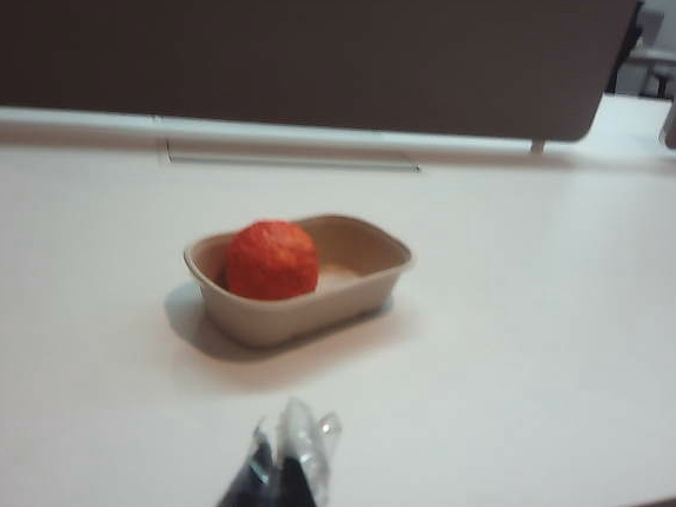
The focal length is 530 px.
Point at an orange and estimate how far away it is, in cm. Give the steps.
Location: (272, 259)
Opposite edges: (226, 260), (317, 260)
Span in pixels = 317 - 226 = 91 px
True span ≈ 6.7 cm
Depth = focal length × true span / span in pixels = 530 × 6.7 / 91 = 39.0 cm
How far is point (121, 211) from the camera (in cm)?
56.0
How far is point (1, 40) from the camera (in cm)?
70.2
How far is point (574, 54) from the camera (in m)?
0.944
